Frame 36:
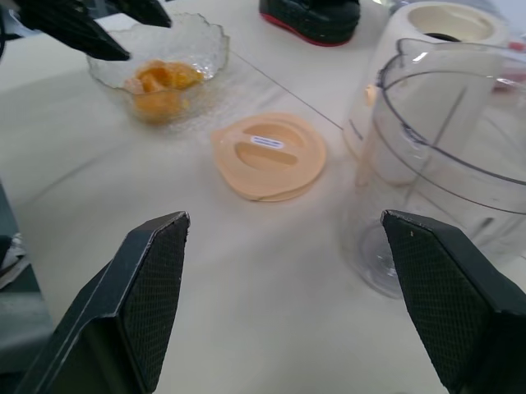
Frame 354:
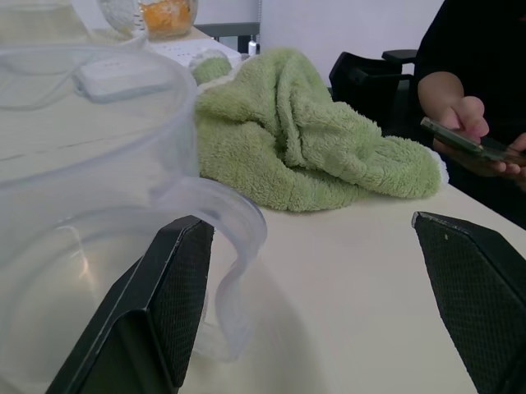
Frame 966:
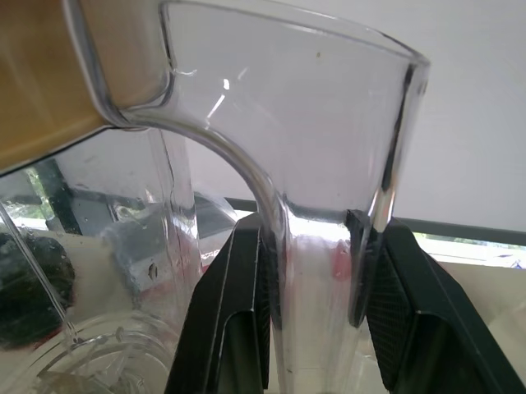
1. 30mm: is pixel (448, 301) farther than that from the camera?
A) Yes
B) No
A
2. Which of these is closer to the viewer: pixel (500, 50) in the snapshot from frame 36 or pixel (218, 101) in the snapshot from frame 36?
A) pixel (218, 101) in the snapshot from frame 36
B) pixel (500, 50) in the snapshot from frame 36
B
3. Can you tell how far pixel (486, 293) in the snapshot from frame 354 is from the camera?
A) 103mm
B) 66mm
B
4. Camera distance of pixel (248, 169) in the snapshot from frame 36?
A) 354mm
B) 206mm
A
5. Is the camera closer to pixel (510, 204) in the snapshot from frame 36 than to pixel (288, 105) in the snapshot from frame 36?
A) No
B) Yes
B
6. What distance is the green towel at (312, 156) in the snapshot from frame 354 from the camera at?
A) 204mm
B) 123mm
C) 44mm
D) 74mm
A
